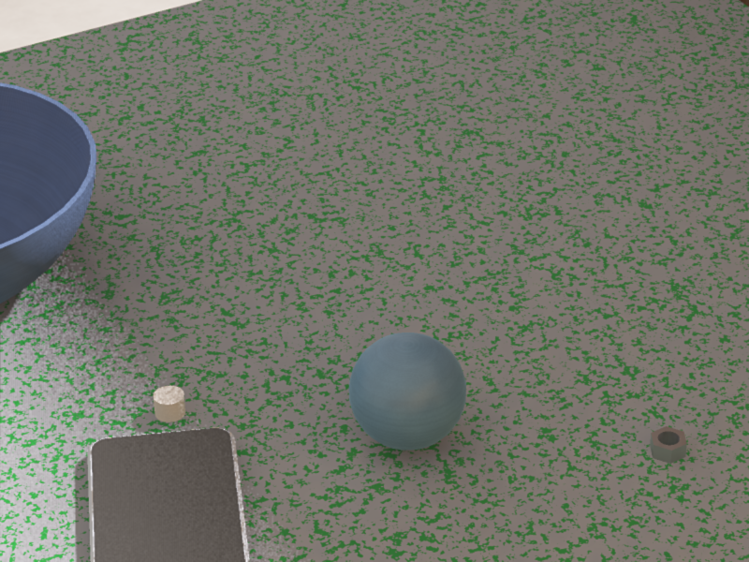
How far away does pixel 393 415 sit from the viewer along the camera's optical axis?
3.249 ft

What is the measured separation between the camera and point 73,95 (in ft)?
4.312

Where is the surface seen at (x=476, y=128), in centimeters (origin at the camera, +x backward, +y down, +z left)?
(-127.2, -9.2, -6.1)

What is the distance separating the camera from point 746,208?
119.5cm

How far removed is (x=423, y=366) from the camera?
3.252 feet

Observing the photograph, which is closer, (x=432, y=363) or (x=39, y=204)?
(x=432, y=363)

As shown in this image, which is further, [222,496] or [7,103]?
[7,103]

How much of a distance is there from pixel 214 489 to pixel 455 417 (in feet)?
0.391

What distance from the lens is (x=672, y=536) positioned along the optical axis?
3.180 ft

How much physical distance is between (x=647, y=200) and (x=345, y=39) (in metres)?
0.264

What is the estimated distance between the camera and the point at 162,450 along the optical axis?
101.4cm

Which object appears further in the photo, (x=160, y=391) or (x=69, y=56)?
(x=69, y=56)

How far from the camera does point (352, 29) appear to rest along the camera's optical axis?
4.524 ft

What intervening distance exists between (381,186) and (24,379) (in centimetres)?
25.6

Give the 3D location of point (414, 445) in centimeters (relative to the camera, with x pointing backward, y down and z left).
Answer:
(-100.3, 7.8, -1.9)

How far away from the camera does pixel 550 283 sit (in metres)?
1.137

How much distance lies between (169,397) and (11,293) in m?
0.111
